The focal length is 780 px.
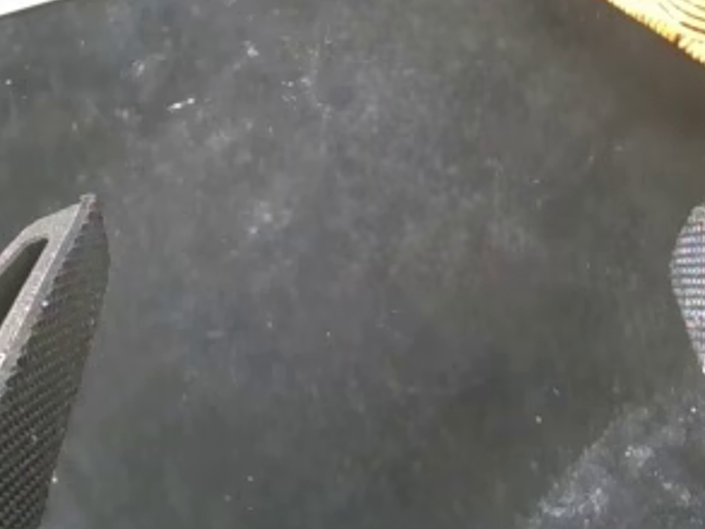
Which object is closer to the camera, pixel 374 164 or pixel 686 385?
pixel 686 385

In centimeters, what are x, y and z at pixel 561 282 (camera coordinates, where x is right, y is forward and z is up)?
(6.9, 26.0, -0.6)

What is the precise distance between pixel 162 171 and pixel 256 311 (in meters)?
0.075

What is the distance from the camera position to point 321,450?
258mm

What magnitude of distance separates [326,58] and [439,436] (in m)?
0.156

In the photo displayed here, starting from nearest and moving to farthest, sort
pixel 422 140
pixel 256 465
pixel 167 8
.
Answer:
1. pixel 256 465
2. pixel 422 140
3. pixel 167 8

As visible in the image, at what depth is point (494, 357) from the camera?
0.256 m

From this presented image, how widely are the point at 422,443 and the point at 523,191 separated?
94 mm

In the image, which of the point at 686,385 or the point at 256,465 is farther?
the point at 256,465

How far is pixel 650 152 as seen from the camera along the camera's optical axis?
0.887ft

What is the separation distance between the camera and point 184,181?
308mm

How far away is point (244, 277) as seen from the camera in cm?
28.7

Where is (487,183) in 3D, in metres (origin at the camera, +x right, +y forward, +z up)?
(0.048, 0.279, 0.028)

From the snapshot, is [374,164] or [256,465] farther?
[374,164]

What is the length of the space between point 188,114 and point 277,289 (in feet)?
0.292

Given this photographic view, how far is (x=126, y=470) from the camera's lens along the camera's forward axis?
27.1 cm

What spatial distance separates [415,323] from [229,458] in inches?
3.06

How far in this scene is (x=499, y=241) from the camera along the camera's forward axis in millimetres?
270

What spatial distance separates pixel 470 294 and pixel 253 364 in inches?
3.11

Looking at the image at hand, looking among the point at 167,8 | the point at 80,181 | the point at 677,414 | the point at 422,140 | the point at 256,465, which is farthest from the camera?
the point at 167,8

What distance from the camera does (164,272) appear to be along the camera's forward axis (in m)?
0.295

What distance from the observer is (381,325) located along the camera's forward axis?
269 mm

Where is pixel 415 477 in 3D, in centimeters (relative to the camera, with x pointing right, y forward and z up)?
(2.0, 24.8, -6.8)
